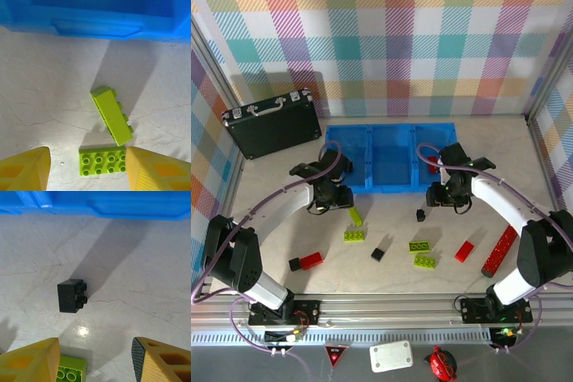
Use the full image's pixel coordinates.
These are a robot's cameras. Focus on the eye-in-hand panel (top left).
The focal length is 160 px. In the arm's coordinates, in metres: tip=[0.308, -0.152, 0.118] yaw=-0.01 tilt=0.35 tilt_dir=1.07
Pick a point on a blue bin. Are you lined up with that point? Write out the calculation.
Blue bin: pixel (96, 24)
Going straight down, the gripper lands at: (73, 113)
Offset right in the image ≈ 0.016 m
Offset up in the image ≈ 0.087 m
Image right, in the arm's axes = (cos(yaw), sin(yaw)) = (cos(-0.01), sin(-0.01)) = (1.000, -0.010)
Image up, in the arm's axes = (-sin(yaw), cos(yaw)) = (0.010, 1.000)
Move = offset right · image right + offset up · image up = 0.016 · (1.000, -0.010) + 0.087 · (0.010, 1.000) = (0.017, 0.087) m
Goal = tip + move = (0.308, -0.152) + (0.017, 0.087) = (0.325, -0.065) m
Distance to move = √(0.017² + 0.087²) = 0.089 m
Lined up (within 0.02 m)? 0.089 ≥ 0.02, so no
